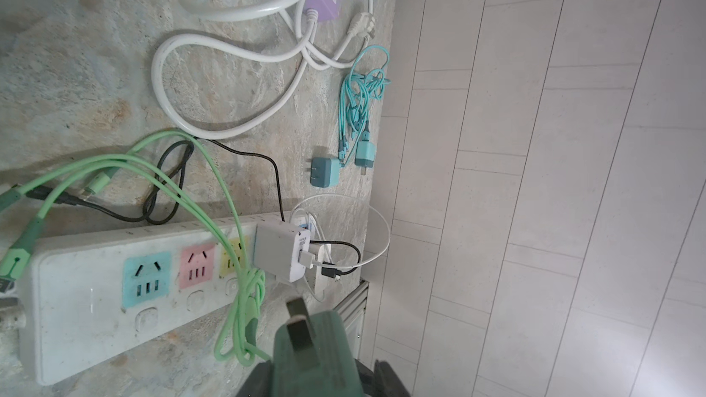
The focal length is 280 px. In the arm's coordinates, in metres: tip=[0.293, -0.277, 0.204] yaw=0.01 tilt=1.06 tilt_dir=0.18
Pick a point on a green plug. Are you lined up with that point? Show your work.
Green plug: pixel (18, 256)
Going straight down, the gripper lands at: (78, 261)
Error right in the image ≈ -0.022 m
Error up in the image ≈ 0.011 m
Image right, in the arm's axes = (cos(yaw), sin(yaw)) = (cos(0.01), sin(0.01)) = (1.000, 0.010)
Image up, in the arm's axes = (-sin(yaw), cos(yaw)) = (-0.010, 1.000)
Move = error right × image right + error up × image up = -0.022 × (1.000, 0.010) + 0.011 × (-0.010, 1.000) = (-0.022, 0.011) m
New position = tip + move = (0.293, -0.277) + (-0.022, 0.011) = (0.271, -0.266) m
Length of the move = √((-0.022)² + 0.011²) = 0.025 m
Lined up (within 0.02 m)? 0.025 ≥ 0.02, so no
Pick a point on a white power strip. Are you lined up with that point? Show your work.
White power strip: pixel (111, 288)
Going straight down, the gripper lands at: (78, 261)
Error right in the image ≈ 0.013 m
Error up in the image ≈ -0.025 m
Image right, in the arm's axes = (cos(yaw), sin(yaw)) = (cos(0.01), sin(0.01)) = (1.000, 0.010)
Image up, in the arm's axes = (-sin(yaw), cos(yaw)) = (-0.010, 1.000)
Move = error right × image right + error up × image up = 0.013 × (1.000, 0.010) + (-0.025) × (-0.010, 1.000) = (0.013, -0.025) m
New position = tip + move = (0.293, -0.277) + (0.013, -0.025) = (0.306, -0.302) m
Length of the move = √(0.013² + (-0.025)²) = 0.028 m
Lined up (within 0.02 m)? 0.028 ≥ 0.02, so no
